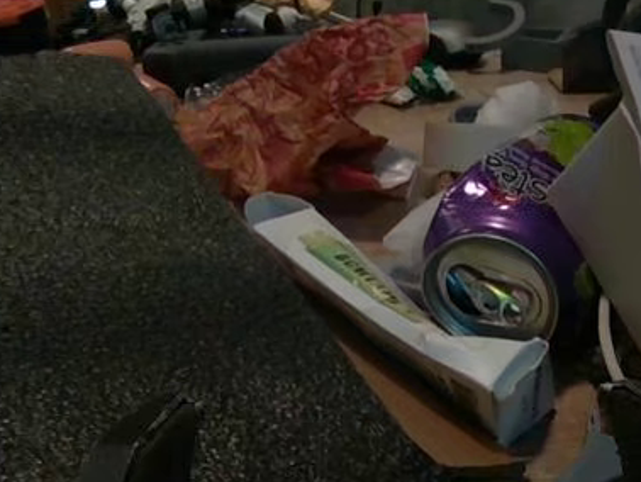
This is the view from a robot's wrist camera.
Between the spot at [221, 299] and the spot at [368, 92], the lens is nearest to the spot at [221, 299].
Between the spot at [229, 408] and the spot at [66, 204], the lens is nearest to the spot at [229, 408].
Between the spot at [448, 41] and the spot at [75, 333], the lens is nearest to the spot at [75, 333].
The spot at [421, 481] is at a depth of 17.0 cm.
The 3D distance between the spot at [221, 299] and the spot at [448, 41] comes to 42.4 cm.
